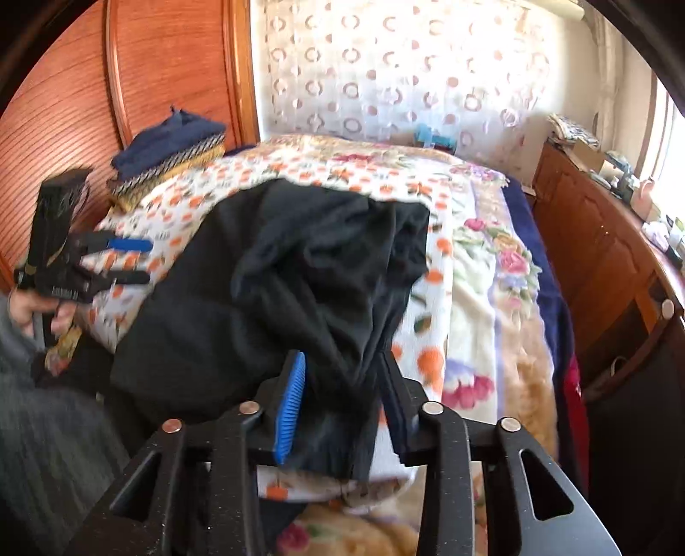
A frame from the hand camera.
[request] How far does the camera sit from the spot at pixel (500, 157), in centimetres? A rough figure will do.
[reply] Roughly 147 centimetres from the viewpoint.
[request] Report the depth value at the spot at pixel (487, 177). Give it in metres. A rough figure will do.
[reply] Somewhere near 1.05 metres.
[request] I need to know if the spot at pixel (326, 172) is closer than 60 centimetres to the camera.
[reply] Yes
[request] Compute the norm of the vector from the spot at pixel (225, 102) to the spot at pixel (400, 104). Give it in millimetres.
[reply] That's roughly 1212 millimetres.
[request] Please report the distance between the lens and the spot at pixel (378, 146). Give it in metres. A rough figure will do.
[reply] Close to 1.24 metres.
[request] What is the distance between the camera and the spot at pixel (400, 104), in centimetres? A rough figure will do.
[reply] The spot at pixel (400, 104) sits about 154 centimetres away.
